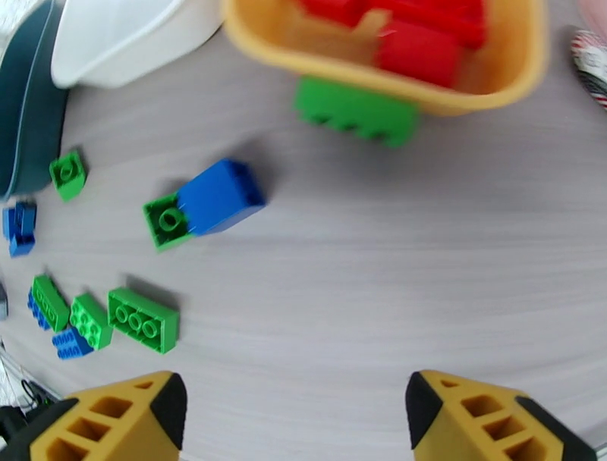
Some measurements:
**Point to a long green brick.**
(357, 111)

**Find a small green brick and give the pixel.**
(165, 221)

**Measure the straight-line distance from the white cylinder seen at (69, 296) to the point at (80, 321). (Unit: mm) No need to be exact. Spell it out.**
No white cylinder in this image

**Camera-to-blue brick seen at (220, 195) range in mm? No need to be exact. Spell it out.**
One hundred seventy-three millimetres

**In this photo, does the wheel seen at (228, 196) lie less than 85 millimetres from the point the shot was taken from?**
Not in frame

